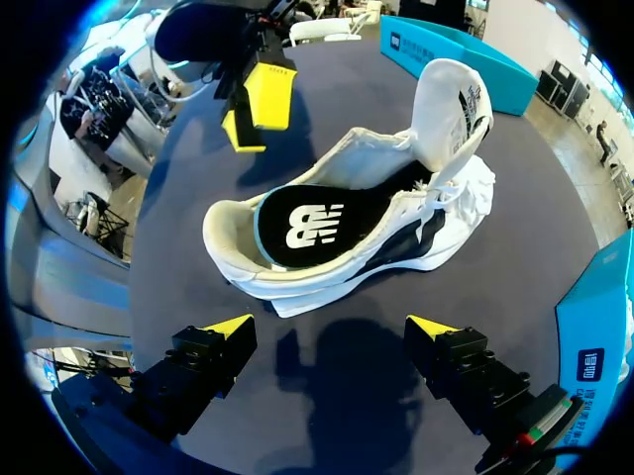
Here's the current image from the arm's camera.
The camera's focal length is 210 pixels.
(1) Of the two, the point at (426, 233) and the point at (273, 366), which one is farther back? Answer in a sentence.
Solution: Of the two, the point at (426, 233) and the point at (273, 366), the farther is the point at (273, 366).
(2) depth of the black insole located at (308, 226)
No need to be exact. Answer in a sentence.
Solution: The distance from the camera to the black insole located at (308, 226) is 144mm.
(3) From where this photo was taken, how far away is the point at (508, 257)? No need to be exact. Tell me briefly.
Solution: The depth of the point at (508, 257) is 192mm.
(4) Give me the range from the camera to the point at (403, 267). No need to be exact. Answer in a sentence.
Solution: The image puts the point at (403, 267) at a depth of 203mm.
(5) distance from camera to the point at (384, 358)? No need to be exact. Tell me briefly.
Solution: From the lens, the point at (384, 358) is about 173mm away.
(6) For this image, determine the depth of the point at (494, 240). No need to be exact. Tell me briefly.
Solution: The point at (494, 240) is at a depth of 202mm.
